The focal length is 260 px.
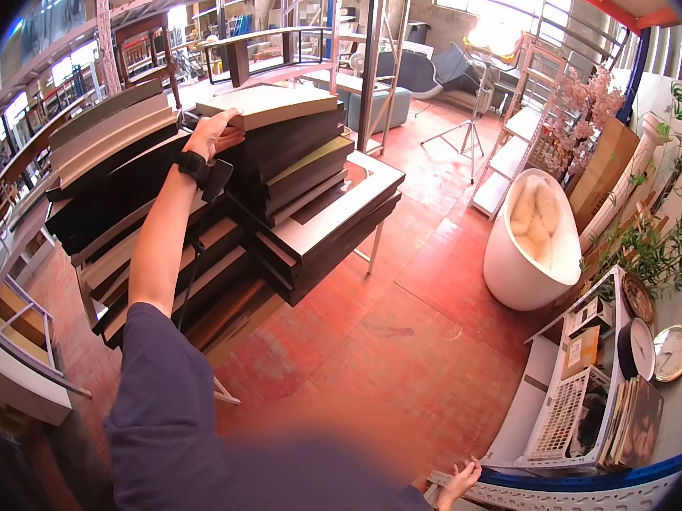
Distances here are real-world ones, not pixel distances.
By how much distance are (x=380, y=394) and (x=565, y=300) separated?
5.854 feet

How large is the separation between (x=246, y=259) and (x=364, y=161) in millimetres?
555

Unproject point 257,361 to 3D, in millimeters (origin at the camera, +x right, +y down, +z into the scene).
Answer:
(-523, 665, 1491)

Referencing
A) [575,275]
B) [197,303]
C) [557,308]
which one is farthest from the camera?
[557,308]

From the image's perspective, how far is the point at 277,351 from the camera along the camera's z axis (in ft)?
5.066

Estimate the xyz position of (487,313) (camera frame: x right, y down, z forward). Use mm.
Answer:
(1083, 445, 1711)

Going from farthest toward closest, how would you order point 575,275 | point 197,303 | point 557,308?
point 557,308
point 575,275
point 197,303

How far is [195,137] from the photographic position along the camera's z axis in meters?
0.326

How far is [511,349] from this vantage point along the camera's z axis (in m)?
1.502

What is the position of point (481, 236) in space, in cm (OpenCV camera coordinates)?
(126.3, -16.7, 213.6)

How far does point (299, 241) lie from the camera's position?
2.282ft

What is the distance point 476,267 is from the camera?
6.410 feet

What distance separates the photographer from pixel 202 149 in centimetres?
34.2

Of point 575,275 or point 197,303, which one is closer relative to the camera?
point 197,303

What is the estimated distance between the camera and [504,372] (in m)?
1.398

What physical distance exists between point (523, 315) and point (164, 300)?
219.6 cm

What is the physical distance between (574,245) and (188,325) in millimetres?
2417

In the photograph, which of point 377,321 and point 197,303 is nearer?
point 197,303

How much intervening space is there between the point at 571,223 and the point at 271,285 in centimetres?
237.8

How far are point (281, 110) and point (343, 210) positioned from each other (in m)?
0.366

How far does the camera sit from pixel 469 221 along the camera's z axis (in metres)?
2.257

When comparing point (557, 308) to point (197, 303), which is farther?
point (557, 308)

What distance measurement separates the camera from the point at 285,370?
4.802ft
